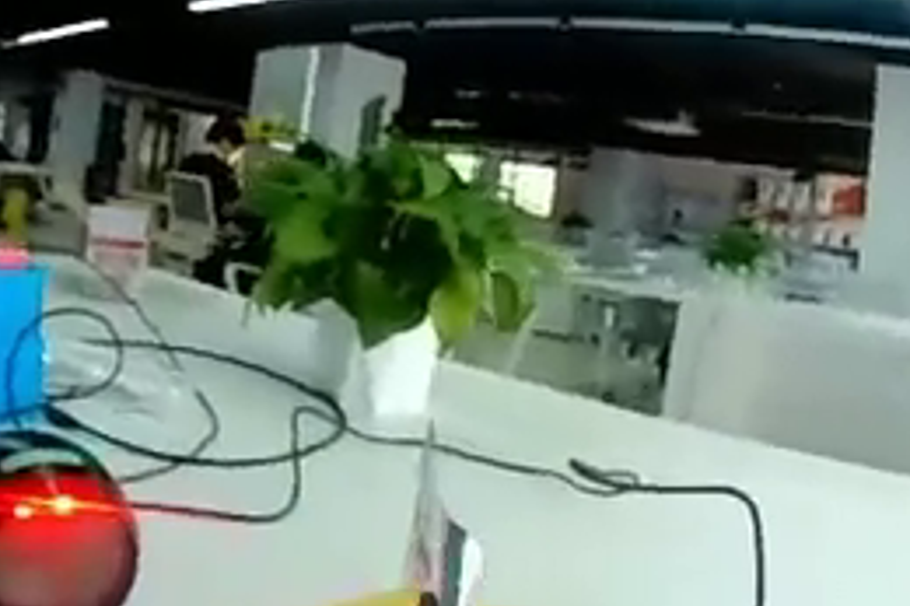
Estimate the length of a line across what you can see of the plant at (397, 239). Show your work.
Actual size ≈ 27.6 cm
Opposite edges: (271, 239), (526, 239)
Apparent size = 526 − 271 = 255 px
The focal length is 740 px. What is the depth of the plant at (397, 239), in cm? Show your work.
Depth = focal length × actual size ÷ apparent size = 740 × 27.6 ÷ 255 = 80.1 cm
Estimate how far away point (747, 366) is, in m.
1.016
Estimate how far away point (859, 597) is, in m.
0.474
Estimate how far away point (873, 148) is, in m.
4.535
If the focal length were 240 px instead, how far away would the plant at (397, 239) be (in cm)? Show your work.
Depth = focal length × actual size ÷ apparent size = 240 × 27.6 ÷ 255 = 26.0 cm
